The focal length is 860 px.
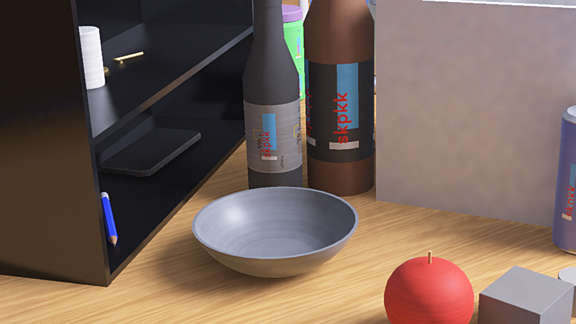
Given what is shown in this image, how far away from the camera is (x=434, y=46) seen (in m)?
0.85

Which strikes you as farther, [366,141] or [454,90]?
[366,141]

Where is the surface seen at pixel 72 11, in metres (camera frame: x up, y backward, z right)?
(0.120, -0.688, -0.172)

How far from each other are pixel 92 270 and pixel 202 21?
0.47m

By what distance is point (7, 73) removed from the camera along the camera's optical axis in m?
0.72

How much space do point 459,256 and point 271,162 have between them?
222 millimetres

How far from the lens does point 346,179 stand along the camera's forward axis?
0.94 metres

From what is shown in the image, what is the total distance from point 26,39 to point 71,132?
85 mm

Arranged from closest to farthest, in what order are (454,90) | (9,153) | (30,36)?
(30,36), (9,153), (454,90)

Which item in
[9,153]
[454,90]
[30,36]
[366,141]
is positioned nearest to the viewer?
[30,36]

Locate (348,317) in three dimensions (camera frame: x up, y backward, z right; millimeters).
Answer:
(-129, -716, 50)

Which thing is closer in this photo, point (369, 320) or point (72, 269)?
point (369, 320)

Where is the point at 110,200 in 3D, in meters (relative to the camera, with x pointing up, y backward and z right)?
(-0.042, -0.942, -0.194)

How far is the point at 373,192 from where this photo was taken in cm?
95.5

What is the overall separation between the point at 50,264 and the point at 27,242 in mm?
28

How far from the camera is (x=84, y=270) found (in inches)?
30.63

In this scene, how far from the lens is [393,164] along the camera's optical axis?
0.91m

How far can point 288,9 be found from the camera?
1233 millimetres

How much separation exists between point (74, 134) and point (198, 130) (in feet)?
1.40

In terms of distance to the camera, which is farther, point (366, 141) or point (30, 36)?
point (366, 141)

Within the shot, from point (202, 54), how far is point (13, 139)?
30.1 cm

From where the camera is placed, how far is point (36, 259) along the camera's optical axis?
789mm

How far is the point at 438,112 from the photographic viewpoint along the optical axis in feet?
2.85
